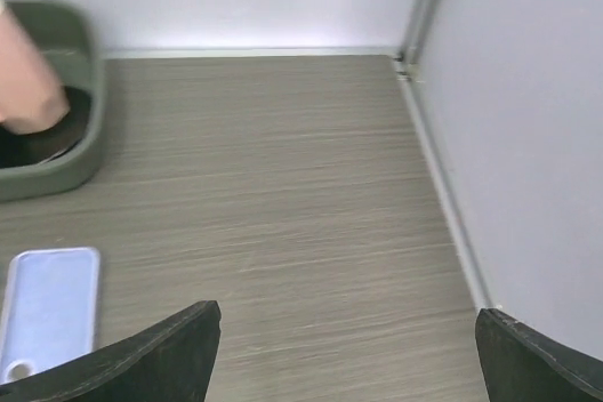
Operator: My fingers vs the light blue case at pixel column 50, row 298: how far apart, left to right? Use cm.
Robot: 28.5 cm to the left.
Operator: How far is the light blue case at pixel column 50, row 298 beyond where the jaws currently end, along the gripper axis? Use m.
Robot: 0.161 m.
